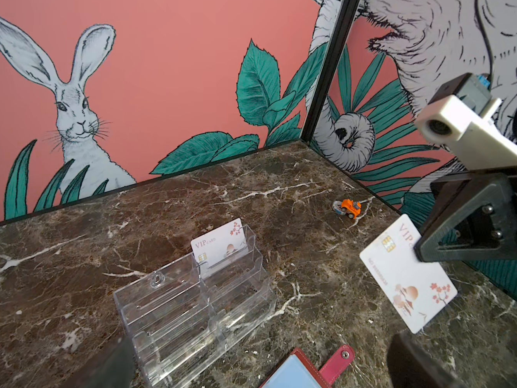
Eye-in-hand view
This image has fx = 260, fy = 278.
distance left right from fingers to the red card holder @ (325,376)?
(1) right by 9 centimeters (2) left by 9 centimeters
(1)
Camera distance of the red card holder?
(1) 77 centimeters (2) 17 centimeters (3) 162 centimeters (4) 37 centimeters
(4)
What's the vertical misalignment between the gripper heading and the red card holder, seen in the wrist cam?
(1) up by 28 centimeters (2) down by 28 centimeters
(2)
